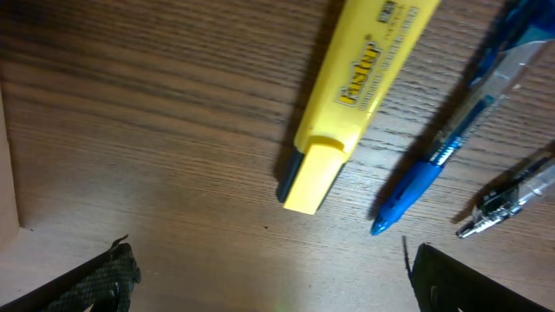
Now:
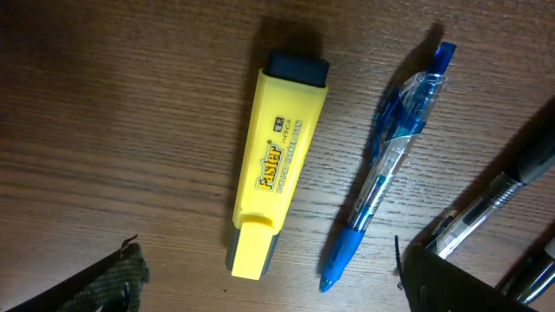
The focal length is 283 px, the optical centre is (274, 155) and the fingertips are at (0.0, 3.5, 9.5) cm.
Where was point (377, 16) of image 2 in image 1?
out of view
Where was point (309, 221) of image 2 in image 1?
[375, 153]
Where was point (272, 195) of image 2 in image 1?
[352, 111]
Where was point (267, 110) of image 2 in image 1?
out of view
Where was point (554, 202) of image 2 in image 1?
out of view
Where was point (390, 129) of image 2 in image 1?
[515, 34]
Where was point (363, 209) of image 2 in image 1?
[451, 139]
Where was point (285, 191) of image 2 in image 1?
[370, 107]
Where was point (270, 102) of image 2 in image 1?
out of view
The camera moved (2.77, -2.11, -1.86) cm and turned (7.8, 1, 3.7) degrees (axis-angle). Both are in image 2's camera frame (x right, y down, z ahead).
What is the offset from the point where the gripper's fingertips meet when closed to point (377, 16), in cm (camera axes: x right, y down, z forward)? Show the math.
Same point in image 1: out of view, so can't triangulate
Depth by eye ≈ 10.0 cm
Right of the camera = (x - centre x) * depth / focal length = (377 - 274) * 10.0 / 283 = 3.6 cm
Down from the camera = (y - centre y) * depth / focal length = (16 - 155) * 10.0 / 283 = -4.9 cm
From the fingertips = (right, down, depth) - fingertips = (3.6, -4.9, 10.0) - (0.0, 3.5, 9.5) = (3.6, -8.4, 0.5) cm
Between the fingers? no
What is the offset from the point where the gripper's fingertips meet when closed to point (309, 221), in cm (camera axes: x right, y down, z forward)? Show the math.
Same point in image 1: (375, 153)
Lens distortion: small
Without the rotation = (375, 153) rotated by (-7.8, -1, -3.7) degrees = (371, 185)
Shift in x = 371 - 309 = 62 px
Pixels from centre = 371 - 274 = 97 px
Depth = (focal length * move right - pixels from centre * move ahead) / shift = (283 * 2.77 - 97 * (-1.86)) / 62 = (783.91 - (-180.42)) / 62 = 964.33 / 62 = 15.6 cm
Right of the camera = (x - centre x) * depth / focal length = (309 - 274) * 15.6 / 283 = 1.9 cm
Down from the camera = (y - centre y) * depth / focal length = (221 - 155) * 15.6 / 283 = 3.6 cm
From the fingertips = (right, down, depth) - fingertips = (1.9, 3.6, 15.6) - (0.0, 3.5, 9.5) = (1.9, 0.1, 6.1) cm
Between the fingers? no
